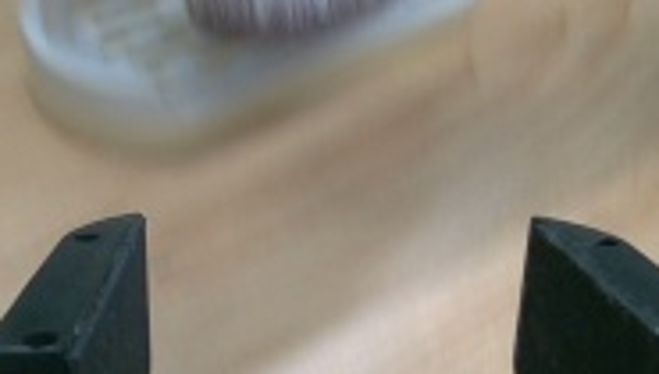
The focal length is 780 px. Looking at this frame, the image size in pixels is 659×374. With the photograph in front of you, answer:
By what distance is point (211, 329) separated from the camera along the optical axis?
0.18 meters

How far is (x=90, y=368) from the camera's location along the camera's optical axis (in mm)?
73

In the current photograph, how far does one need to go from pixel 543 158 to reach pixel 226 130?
3.79 inches

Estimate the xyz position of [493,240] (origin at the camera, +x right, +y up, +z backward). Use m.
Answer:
(0.044, -0.015, -0.215)

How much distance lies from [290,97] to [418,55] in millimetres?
55

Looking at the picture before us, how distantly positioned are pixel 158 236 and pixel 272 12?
0.06 m

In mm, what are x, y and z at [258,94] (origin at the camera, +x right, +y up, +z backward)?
(-21, 26, -223)

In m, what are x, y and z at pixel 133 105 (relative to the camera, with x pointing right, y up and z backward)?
(-0.051, 0.021, -0.199)

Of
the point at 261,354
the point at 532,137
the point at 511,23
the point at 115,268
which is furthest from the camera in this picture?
the point at 511,23

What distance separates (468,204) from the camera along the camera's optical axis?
8.76 inches

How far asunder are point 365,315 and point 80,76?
9.4 centimetres

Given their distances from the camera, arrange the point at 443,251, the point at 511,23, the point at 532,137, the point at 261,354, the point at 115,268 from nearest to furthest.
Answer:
the point at 115,268 → the point at 261,354 → the point at 443,251 → the point at 532,137 → the point at 511,23

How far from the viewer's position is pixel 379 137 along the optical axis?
235 millimetres

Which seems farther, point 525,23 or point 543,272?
point 525,23

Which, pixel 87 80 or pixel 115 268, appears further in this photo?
pixel 87 80

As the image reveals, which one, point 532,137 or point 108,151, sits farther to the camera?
point 532,137

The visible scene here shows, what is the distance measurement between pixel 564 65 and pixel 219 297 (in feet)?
0.51

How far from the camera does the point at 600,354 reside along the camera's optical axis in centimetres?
8.4

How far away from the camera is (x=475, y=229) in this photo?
0.22 meters

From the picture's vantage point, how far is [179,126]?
0.21 meters

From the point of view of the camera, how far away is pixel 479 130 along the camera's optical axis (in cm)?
24.5

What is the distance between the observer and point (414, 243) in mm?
209
